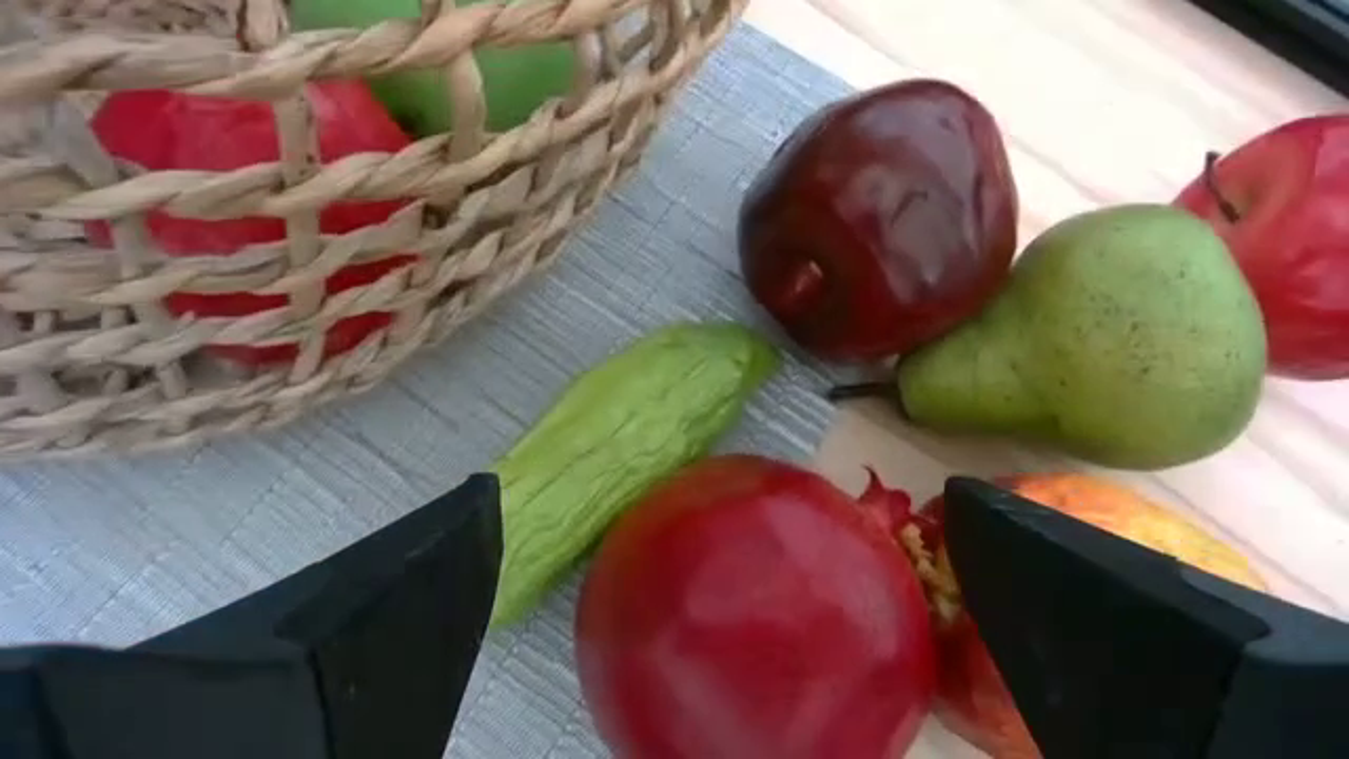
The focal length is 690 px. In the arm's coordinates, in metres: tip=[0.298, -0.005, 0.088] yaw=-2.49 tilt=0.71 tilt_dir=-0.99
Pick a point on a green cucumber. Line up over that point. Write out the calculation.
Green cucumber: at (614, 445)
Going straight down, the gripper lands at: (709, 534)
Gap right in the picture ≈ -0.021 m
Gap up in the picture ≈ 0.025 m
Picture right, in the arm's axes = (cos(yaw), sin(yaw)) = (cos(-2.49), sin(-2.49)) = (-0.795, -0.606)
Picture up, in the arm's axes = (-sin(yaw), cos(yaw)) = (0.606, -0.795)
Move = gap right · picture right + gap up · picture up = -0.021 · (-0.795, -0.606) + 0.025 · (0.606, -0.795) = (0.032, -0.007) m
Goal = tip + move = (0.298, -0.005) + (0.032, -0.007) = (0.330, -0.012) m
Distance to move = √(0.032² + (-0.007)²) = 0.033 m
Lined up already (within 0.02 m)? 0.033 ≥ 0.02, so no
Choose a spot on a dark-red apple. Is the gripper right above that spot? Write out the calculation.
Dark-red apple: at (884, 211)
Going straight down, the gripper lands at: (709, 534)
Gap right in the picture ≈ 0.047 m
Gap up in the picture ≈ 0.083 m
Picture right, in the arm's axes = (cos(yaw), sin(yaw)) = (cos(-2.49), sin(-2.49)) = (-0.795, -0.606)
Picture up, in the arm's axes = (-sin(yaw), cos(yaw)) = (0.606, -0.795)
Move = gap right · picture right + gap up · picture up = 0.047 · (-0.795, -0.606) + 0.083 · (0.606, -0.795) = (0.013, -0.094) m
Goal = tip + move = (0.298, -0.005) + (0.013, -0.094) = (0.311, -0.099) m
Distance to move = √(0.013² + (-0.094)²) = 0.095 m
Lined up (within 0.02 m)? 0.095 ≥ 0.02, so no
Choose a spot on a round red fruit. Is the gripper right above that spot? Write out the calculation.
Round red fruit: at (759, 620)
Going straight down, the gripper lands at: (709, 534)
Gap right in the picture ≈ 0.009 m
Gap up in the picture ≈ -0.018 m
Picture right, in the arm's axes = (cos(yaw), sin(yaw)) = (cos(-2.49), sin(-2.49)) = (-0.795, -0.606)
Picture up, in the arm's axes = (-sin(yaw), cos(yaw)) = (0.606, -0.795)
Move = gap right · picture right + gap up · picture up = 0.009 · (-0.795, -0.606) + (-0.018) · (0.606, -0.795) = (-0.018, 0.009) m
Goal = tip + move = (0.298, -0.005) + (-0.018, 0.009) = (0.280, 0.004) m
Distance to move = √((-0.018)² + 0.009²) = 0.02012 m
Lined up (within 0.02 m)? 0.02012 ≥ 0.02, so no
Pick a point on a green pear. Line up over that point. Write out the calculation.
Green pear: at (1097, 340)
Going straight down, the gripper lands at: (709, 534)
Gap right in the picture ≈ 0.102 m
Gap up in the picture ≈ 0.051 m
Picture right, in the arm's axes = (cos(yaw), sin(yaw)) = (cos(-2.49), sin(-2.49)) = (-0.795, -0.606)
Picture up, in the arm's axes = (-sin(yaw), cos(yaw)) = (0.606, -0.795)
Move = gap right · picture right + gap up · picture up = 0.102 · (-0.795, -0.606) + 0.051 · (0.606, -0.795) = (-0.050, -0.102) m
Goal = tip + move = (0.298, -0.005) + (-0.050, -0.102) = (0.248, -0.107) m
Distance to move = √((-0.050)² + (-0.102)²) = 0.114 m
Lined up already (within 0.02 m)? 0.114 ≥ 0.02, so no
